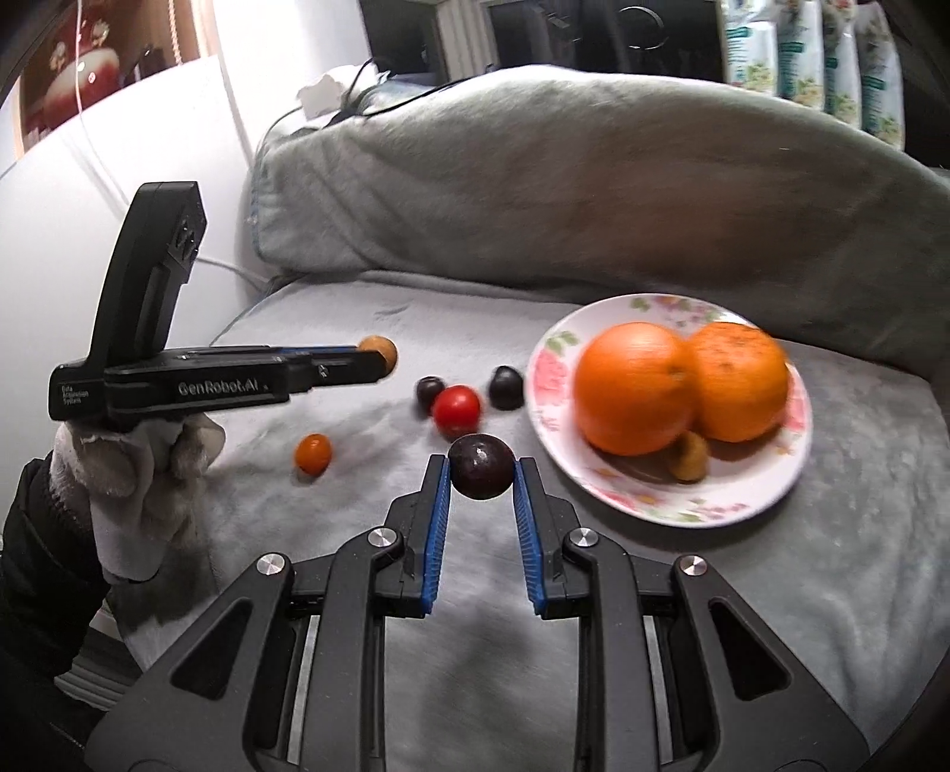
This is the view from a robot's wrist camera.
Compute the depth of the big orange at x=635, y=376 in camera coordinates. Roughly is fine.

Approx. 14 centimeters.

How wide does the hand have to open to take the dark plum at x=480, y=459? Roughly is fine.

Approx. 2 centimeters.

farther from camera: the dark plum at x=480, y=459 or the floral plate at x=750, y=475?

The floral plate.

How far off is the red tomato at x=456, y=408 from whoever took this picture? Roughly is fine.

Approx. 21 centimeters.

